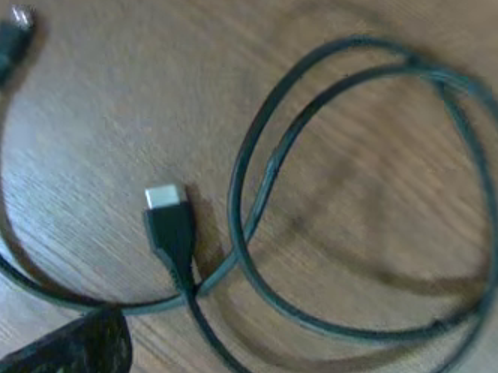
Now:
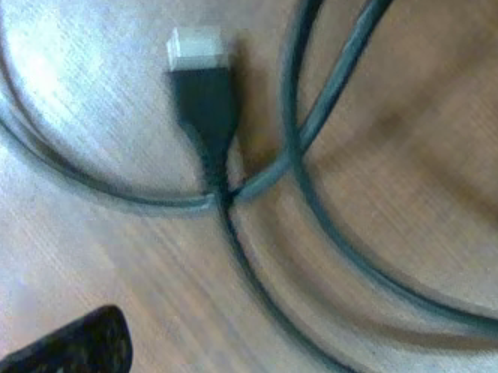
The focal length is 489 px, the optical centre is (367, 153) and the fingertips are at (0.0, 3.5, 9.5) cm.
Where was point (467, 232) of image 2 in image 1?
[355, 286]
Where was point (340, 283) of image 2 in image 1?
[279, 336]
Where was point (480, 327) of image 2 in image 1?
[374, 346]
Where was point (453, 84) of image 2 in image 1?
[331, 193]
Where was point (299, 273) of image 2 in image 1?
[248, 338]
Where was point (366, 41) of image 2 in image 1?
[276, 174]
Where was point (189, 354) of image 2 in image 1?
out of view
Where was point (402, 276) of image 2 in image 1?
[320, 322]
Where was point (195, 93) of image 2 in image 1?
[164, 222]
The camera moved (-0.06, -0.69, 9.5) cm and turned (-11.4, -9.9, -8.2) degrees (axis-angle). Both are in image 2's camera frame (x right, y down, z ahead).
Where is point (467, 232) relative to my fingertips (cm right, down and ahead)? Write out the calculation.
In image 1: (355, 286)
Lens distortion: small
With the camera's turn undone = (355, 286) rotated by (11.4, 9.9, 8.2) degrees = (427, 189)
Disparity in y = 189 - 232 = -43 px
Pixels from centre = 189 - 153 = 36 px
Depth = (focal length * move down - pixels from centre * move ahead) / disparity = (489 * (-0.69) - 36 * 9.5) / (-43) = (-337.41 - 342) / (-43) = -679.41 / (-43) = 15.8 cm
Right of the camera = (x - centre x) * depth / focal length = (467 - 367) * 15.8 / 489 = 3.2 cm
Down from the camera = (y - centre y) * depth / focal length = (232 - 153) * 15.8 / 489 = 2.6 cm
Offset = (right, down, depth) - fingertips = (3.2, 2.6, 15.8) - (0.0, 3.5, 9.5) = (3.2, -0.9, 6.3) cm
Would the fingertips close on that exact spot? no
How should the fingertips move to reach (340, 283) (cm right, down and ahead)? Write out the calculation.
In image 1: (279, 336)
Lens distortion: small
With the camera's turn undone = (279, 336) rotated by (11.4, 9.9, 8.2) degrees = (350, 222)
Disparity in y = 222 - 283 = -61 px
Pixels from centre = 222 - 153 = 69 px
Depth = (focal length * move down - pixels from centre * move ahead) / disparity = (489 * (-0.69) - 69 * 9.5) / (-61) = (-337.41 - 655.5) / (-61) = -992.91 / (-61) = 16.3 cm
Right of the camera = (x - centre x) * depth / focal length = (340 - 367) * 16.3 / 489 = -0.9 cm
Down from the camera = (y - centre y) * depth / focal length = (283 - 153) * 16.3 / 489 = 4.3 cm
Offset = (right, down, depth) - fingertips = (-0.9, 4.3, 16.3) - (0.0, 3.5, 9.5) = (-0.9, 0.8, 6.8) cm
Would the fingertips close on that exact spot? no
